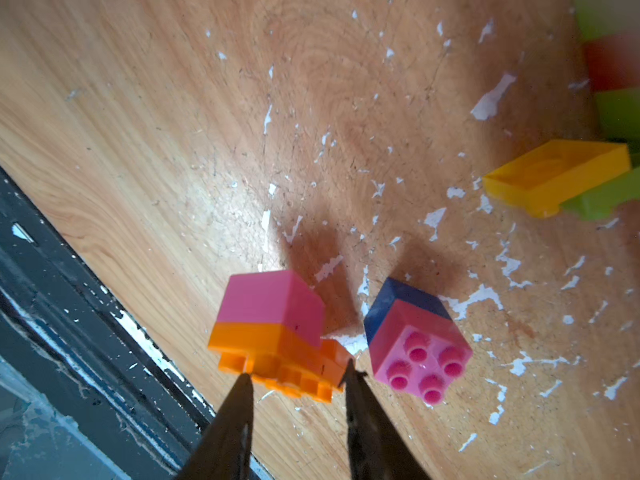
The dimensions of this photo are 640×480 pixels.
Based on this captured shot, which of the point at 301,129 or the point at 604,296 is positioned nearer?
the point at 301,129

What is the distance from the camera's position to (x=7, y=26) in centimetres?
11.4

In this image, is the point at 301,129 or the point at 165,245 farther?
the point at 165,245

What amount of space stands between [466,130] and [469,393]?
148 mm

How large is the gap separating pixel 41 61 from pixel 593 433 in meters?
0.37

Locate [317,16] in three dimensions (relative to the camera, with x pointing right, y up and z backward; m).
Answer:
(-0.002, 0.088, -0.112)

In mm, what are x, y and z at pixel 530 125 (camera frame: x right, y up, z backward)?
(92, 47, -125)

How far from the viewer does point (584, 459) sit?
19.4cm

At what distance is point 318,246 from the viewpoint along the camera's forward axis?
0.484 feet

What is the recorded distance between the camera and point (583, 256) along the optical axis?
146 mm

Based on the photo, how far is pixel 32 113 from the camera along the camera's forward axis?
127mm

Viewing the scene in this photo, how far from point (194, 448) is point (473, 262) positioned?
0.786 feet

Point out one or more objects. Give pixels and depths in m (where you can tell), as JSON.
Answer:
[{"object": "long orange brick", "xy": [280, 345]}, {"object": "green brick", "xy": [630, 183]}, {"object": "hollow yellow brick", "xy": [554, 177], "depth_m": 0.103}, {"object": "blue brick", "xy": [406, 295], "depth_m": 0.141}, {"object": "smooth pink brick", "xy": [272, 297]}]

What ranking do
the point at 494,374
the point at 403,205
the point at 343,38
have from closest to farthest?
the point at 343,38
the point at 403,205
the point at 494,374

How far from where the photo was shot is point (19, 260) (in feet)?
0.52

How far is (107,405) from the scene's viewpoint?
197 mm

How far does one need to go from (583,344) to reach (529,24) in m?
0.16

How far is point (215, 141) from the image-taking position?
130 millimetres
